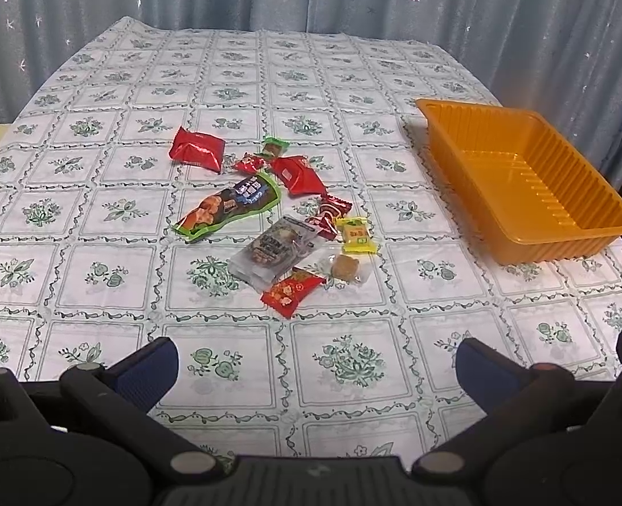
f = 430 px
**Question:** Find the distance between the spot at (x=379, y=240) and the camera. Reply in plain English.
**Answer:** I'd say 419 millimeters.

**Question:** ok so the spot at (x=581, y=159) and the spot at (x=344, y=273), which one is further away from the camera in this shot
Reply in plain English.
**Answer:** The spot at (x=581, y=159) lies farther out.

**Question:** At what distance from the camera does the spot at (x=328, y=151) appear? Reply in plain English.
**Answer:** That's 523 millimeters.

